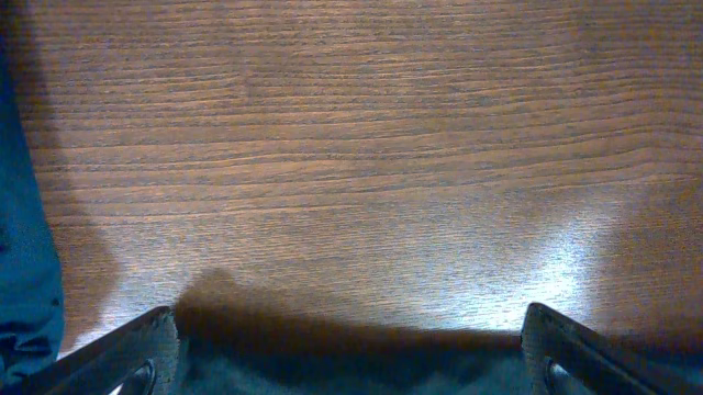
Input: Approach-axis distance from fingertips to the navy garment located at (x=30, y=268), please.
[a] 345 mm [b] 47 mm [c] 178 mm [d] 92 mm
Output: b
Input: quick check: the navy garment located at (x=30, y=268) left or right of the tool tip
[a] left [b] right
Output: a
